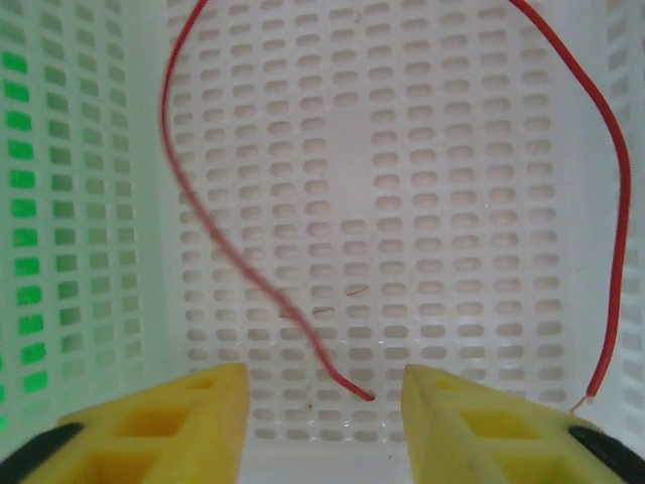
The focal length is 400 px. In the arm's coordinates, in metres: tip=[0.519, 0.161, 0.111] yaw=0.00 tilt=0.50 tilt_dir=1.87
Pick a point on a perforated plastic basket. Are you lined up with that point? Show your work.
Perforated plastic basket: at (401, 156)
Where the gripper would land: (354, 320)
Gap right in the image ~ 0.020 m
Gap up in the image ~ 0.072 m
Image right, in the arm's axes = (cos(yaw), sin(yaw)) = (cos(0.00), sin(0.00)) = (1.000, 0.000)
Image up, in the arm's axes = (-sin(yaw), cos(yaw)) = (0.000, 1.000)
Move = gap right * image right + gap up * image up = 0.020 * (1.000, 0.000) + 0.072 * (0.000, 1.000) = (0.020, 0.072) m
Goal = tip + move = (0.519, 0.161) + (0.020, 0.072) = (0.539, 0.233) m
Distance to move = sqrt(0.020**2 + 0.072**2) = 0.075 m
Lined up (within 0.02 m)? 0.075 >= 0.02, so no
